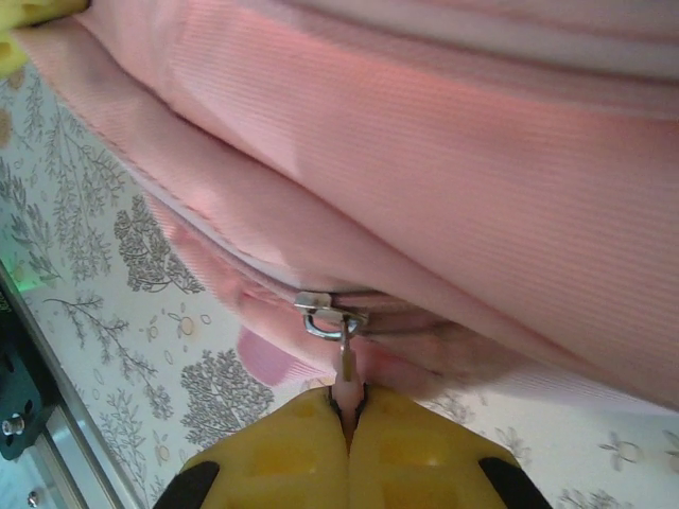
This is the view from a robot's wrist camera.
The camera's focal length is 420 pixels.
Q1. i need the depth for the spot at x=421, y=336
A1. Approximately 11.8 cm.

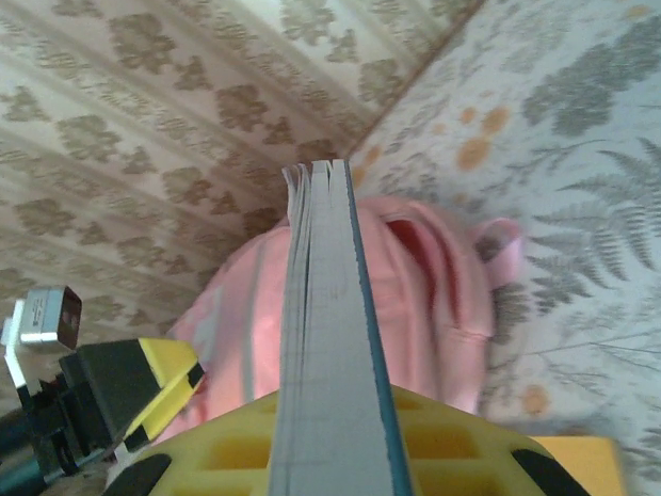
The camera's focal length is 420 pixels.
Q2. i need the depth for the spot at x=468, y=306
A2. Approximately 31.9 cm.

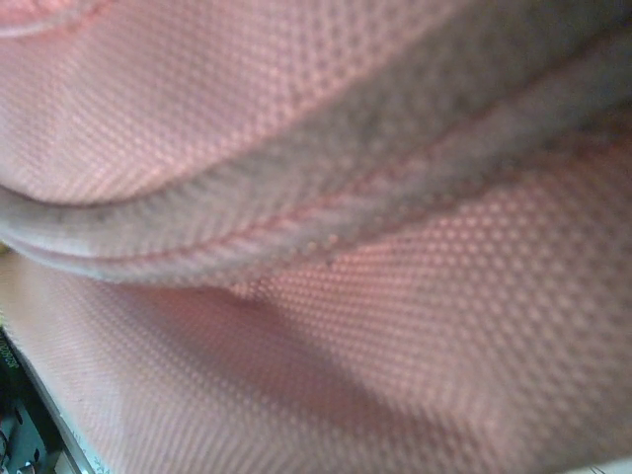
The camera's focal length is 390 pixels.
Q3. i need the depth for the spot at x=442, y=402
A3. Approximately 6.5 cm.

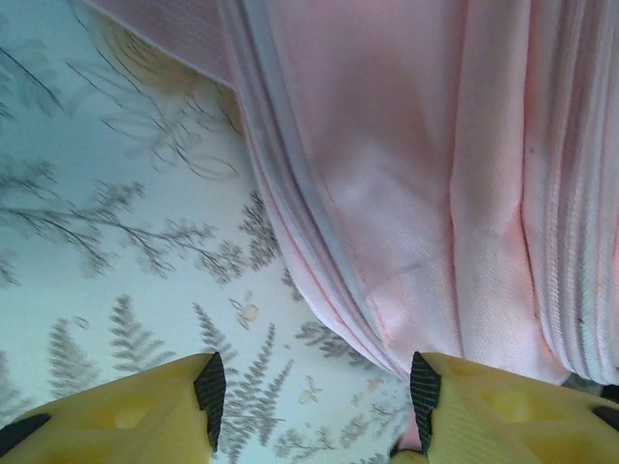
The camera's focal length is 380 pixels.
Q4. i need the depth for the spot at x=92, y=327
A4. Approximately 13.0 cm.

